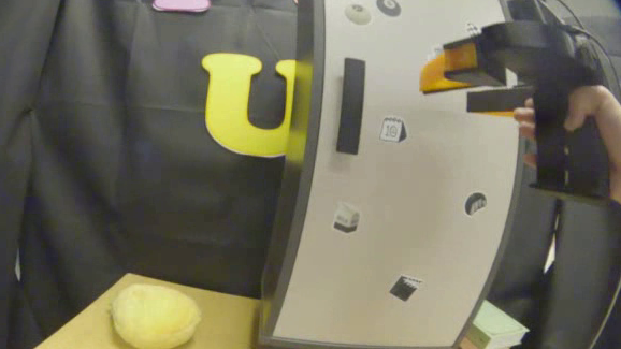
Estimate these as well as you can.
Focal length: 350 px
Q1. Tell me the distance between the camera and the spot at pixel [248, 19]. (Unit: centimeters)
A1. It's roughly 91.5 centimetres from the lens.

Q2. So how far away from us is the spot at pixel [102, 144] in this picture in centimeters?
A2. I'd say 81.6 centimetres.

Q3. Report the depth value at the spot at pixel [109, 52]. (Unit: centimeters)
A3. 82.5 centimetres.

